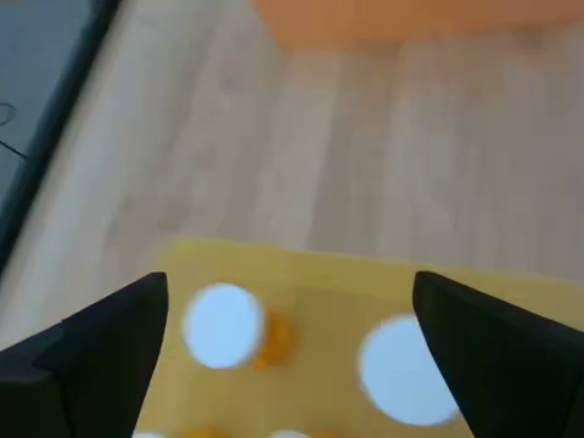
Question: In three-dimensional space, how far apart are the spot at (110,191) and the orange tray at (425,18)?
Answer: 30.3 cm

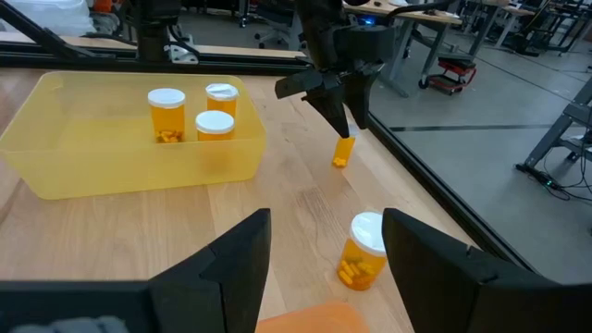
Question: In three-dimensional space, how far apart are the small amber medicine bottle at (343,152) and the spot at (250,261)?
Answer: 35.8 cm

